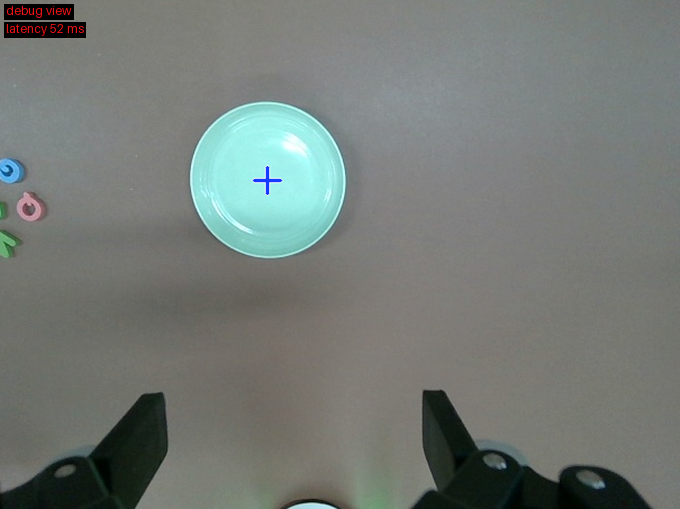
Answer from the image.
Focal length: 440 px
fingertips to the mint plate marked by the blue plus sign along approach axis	42.7 cm
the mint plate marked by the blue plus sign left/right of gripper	Left
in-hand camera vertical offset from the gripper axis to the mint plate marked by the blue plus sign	9.2 cm up
